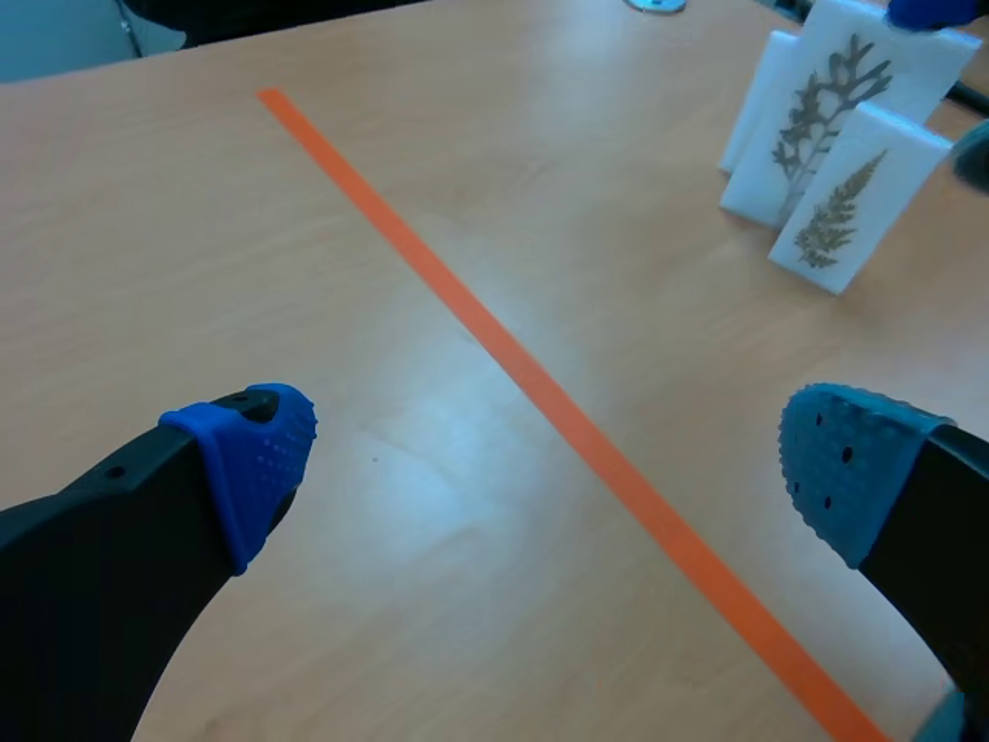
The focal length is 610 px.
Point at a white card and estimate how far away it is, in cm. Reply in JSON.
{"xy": [884, 155], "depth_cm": 34.5}
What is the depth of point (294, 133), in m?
0.45
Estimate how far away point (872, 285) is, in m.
0.41
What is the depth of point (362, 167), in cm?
43.3
